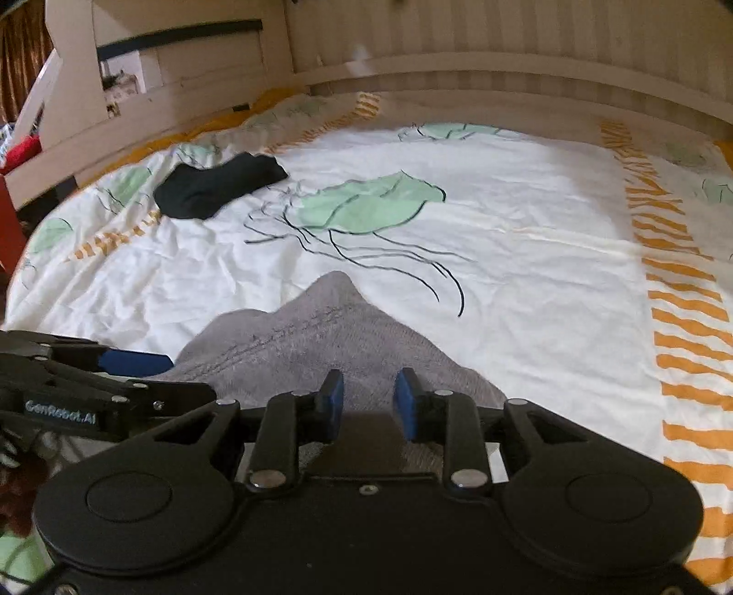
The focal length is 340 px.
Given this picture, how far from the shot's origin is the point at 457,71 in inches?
37.51

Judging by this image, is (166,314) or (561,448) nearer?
(561,448)

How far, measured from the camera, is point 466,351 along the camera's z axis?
8.74 inches

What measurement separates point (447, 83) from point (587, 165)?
29.06 inches

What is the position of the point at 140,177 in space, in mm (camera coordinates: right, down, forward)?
(-562, -300, 653)

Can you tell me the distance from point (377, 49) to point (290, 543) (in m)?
1.40

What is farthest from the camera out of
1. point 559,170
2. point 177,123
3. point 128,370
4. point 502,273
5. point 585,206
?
point 177,123

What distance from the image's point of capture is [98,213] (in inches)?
21.59

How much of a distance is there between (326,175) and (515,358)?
51.4 cm

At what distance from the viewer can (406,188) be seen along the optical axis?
0.52m

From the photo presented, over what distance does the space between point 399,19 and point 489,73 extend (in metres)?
0.39

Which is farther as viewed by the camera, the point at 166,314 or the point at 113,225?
the point at 113,225

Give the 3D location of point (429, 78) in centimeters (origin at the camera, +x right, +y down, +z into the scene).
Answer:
(20.8, -79.3, 101.9)

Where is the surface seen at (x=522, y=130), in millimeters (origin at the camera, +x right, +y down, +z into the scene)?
(371, -420, 709)

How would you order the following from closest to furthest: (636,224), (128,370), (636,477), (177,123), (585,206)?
(636,477) < (128,370) < (636,224) < (585,206) < (177,123)

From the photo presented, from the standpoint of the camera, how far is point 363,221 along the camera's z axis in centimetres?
41.2

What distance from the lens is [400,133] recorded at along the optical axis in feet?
2.63

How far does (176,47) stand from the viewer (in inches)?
31.31

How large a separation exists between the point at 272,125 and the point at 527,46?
868 millimetres

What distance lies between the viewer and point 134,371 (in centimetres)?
18.2

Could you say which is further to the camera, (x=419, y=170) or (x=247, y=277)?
(x=419, y=170)

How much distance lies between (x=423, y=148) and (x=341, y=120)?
52.7 cm

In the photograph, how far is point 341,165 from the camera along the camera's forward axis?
0.64 meters
